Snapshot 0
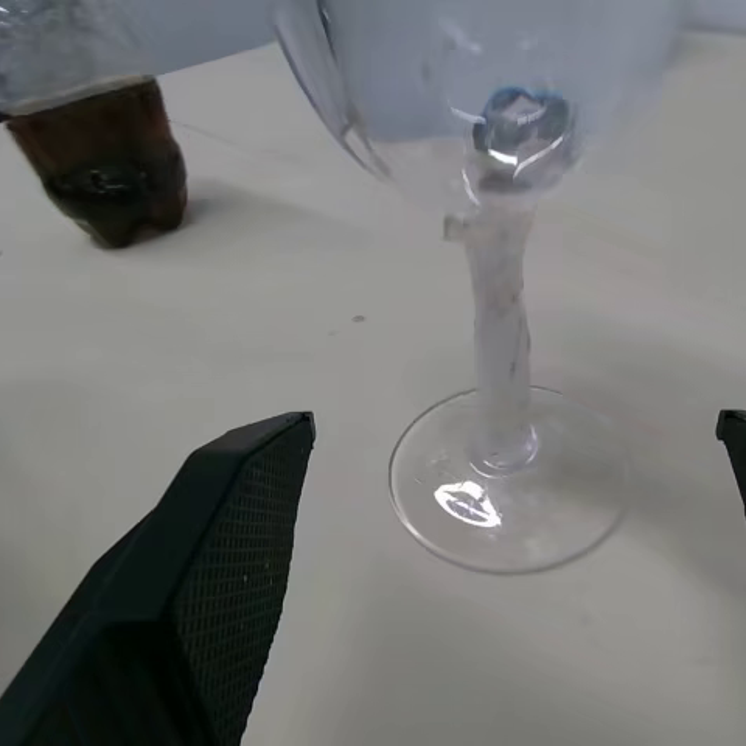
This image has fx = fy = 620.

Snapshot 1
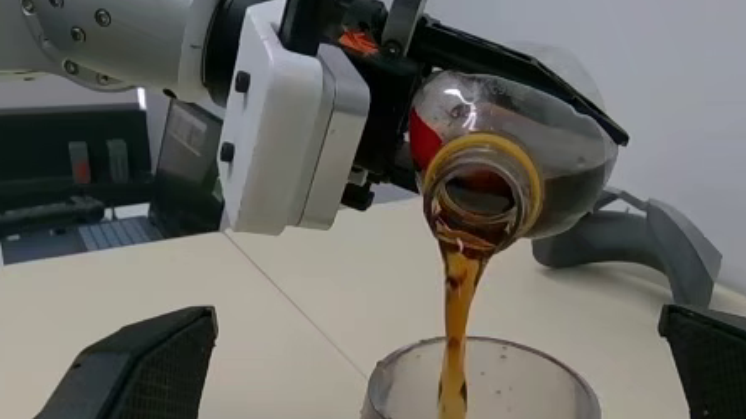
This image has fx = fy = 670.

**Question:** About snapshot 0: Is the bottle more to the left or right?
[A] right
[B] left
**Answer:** B

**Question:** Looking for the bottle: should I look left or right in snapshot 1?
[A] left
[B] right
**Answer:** B

